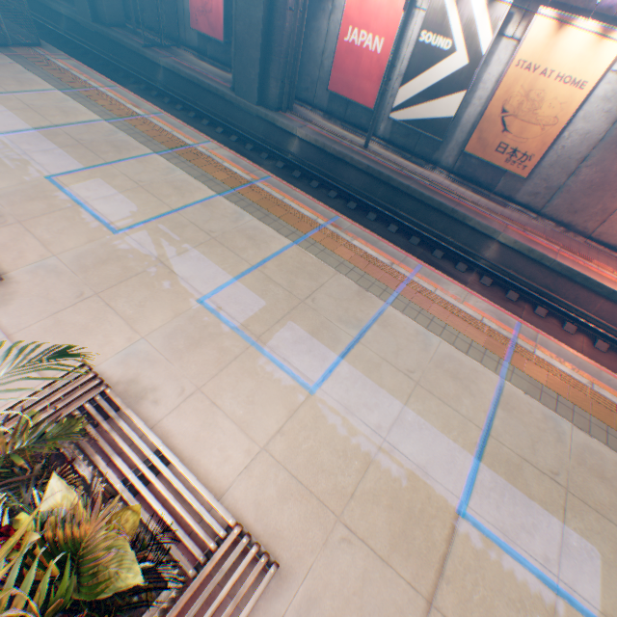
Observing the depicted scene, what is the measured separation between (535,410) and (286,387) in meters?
5.26

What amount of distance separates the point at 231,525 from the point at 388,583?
2286mm

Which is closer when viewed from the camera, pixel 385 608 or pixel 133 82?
pixel 385 608

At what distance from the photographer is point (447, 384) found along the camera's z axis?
646cm

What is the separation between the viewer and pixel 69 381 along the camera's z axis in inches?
173

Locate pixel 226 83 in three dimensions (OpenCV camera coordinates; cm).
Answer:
(-448, -1222, 1675)

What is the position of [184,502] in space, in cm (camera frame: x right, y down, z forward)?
(-170, 267, 424)

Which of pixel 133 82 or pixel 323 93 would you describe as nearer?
pixel 323 93

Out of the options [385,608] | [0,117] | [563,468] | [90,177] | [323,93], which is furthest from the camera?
[323,93]

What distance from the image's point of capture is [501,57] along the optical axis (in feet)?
36.7

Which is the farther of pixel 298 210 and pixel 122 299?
pixel 298 210

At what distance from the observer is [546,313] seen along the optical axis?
10.9m

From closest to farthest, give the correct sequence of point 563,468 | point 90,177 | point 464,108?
point 563,468 → point 90,177 → point 464,108

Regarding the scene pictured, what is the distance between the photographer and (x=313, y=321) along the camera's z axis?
685 centimetres

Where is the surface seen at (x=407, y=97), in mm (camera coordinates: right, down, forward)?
(4167, -8882, 13008)

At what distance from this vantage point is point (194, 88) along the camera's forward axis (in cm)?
1694

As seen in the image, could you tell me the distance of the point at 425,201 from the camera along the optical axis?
500 inches

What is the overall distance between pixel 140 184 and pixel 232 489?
8540 mm

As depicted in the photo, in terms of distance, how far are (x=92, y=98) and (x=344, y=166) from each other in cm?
1048

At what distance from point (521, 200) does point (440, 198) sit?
144 inches

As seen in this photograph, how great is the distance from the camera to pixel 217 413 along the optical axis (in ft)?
16.8

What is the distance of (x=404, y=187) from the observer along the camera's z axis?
12.9 meters

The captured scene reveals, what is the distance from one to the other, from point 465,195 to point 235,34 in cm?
1288
